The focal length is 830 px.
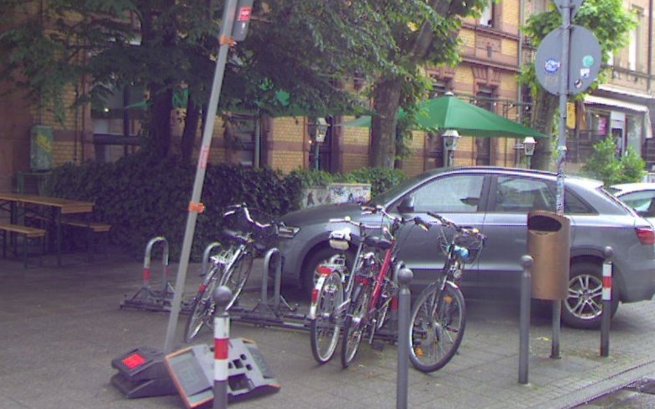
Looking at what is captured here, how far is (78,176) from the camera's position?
38.8ft

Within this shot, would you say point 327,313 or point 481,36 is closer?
point 327,313

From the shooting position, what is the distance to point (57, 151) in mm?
14266

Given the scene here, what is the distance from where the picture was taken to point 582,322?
28.4ft

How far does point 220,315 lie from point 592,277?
3.35 metres

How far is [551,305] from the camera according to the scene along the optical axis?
7320 millimetres

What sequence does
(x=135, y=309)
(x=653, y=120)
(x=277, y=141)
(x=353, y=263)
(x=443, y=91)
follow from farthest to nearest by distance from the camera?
1. (x=653, y=120)
2. (x=443, y=91)
3. (x=277, y=141)
4. (x=135, y=309)
5. (x=353, y=263)

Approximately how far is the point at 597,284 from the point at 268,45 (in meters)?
4.56

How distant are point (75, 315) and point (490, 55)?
763 inches

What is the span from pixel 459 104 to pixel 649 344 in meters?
11.9

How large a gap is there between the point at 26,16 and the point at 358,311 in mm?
7644

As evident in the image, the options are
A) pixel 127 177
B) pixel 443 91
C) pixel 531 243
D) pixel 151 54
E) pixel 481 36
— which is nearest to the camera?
pixel 531 243

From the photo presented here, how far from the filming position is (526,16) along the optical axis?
21.4 m

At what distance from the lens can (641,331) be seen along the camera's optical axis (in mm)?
8445

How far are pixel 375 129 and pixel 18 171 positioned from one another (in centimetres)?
682

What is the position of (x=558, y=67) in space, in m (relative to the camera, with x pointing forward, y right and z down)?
(7.24, 1.98, -1.14)

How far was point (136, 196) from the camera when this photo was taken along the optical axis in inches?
455

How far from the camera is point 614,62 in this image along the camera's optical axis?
31504 mm

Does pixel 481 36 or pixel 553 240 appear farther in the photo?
pixel 481 36

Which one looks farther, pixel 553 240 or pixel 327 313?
pixel 553 240

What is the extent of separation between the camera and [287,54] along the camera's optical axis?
35.7 feet

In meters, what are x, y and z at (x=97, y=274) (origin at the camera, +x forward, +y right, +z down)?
(9.61, -2.71, 0.78)

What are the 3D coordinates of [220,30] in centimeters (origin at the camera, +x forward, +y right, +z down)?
(547, -72, -112)
